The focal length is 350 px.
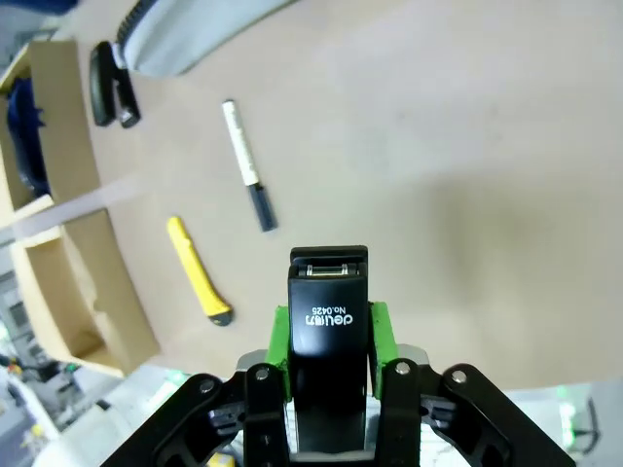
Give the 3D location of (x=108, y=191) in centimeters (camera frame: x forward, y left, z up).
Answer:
(44.5, 28.9, 7.1)

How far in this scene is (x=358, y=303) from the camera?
12.2 cm

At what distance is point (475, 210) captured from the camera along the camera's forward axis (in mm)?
279

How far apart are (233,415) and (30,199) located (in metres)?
0.62

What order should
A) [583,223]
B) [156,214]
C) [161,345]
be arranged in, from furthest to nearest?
[161,345] > [156,214] > [583,223]

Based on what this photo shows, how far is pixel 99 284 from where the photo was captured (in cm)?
43.0

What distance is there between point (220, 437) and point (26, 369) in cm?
229.1

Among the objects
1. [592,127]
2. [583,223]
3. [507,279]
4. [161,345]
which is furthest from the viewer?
[161,345]

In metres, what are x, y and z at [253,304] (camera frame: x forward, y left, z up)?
(0.405, 0.068, -0.073)

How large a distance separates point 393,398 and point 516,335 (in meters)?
0.27

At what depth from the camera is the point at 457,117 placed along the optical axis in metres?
0.26

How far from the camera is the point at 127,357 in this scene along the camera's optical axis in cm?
45.4

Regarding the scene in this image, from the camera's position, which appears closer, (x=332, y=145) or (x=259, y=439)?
(x=259, y=439)

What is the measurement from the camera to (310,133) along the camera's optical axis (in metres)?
0.31

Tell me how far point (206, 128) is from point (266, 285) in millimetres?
182

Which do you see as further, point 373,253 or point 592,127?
point 373,253

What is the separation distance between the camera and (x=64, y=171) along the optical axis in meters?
0.39

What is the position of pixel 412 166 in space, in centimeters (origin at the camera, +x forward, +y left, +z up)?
(28.8, -8.5, 6.3)

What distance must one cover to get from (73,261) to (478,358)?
51.0 cm

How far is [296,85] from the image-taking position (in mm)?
301

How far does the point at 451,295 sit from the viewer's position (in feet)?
1.02

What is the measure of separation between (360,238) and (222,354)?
0.26 m

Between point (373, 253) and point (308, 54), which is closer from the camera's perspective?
point (308, 54)
